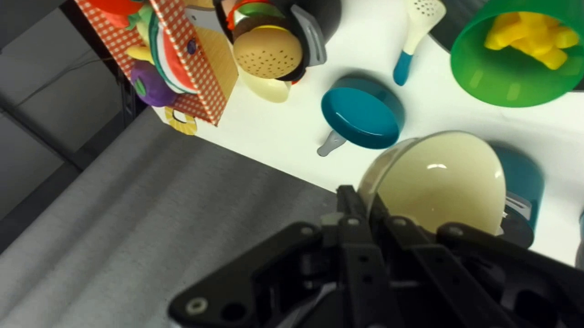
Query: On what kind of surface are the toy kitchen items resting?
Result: They are resting on a flat white surface.
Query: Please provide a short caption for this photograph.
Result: Robotic gripper above toy kitchenware and toy food
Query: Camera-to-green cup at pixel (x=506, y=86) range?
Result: around 250 millimeters
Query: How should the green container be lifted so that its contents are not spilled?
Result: Keep it upright and lift it gently.
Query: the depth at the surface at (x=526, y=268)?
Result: around 100 millimeters
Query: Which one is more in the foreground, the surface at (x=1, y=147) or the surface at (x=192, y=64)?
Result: the surface at (x=192, y=64)
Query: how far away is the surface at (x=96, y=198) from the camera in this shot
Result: around 1401 millimeters
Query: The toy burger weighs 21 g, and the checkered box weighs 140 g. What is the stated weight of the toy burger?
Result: 21 g
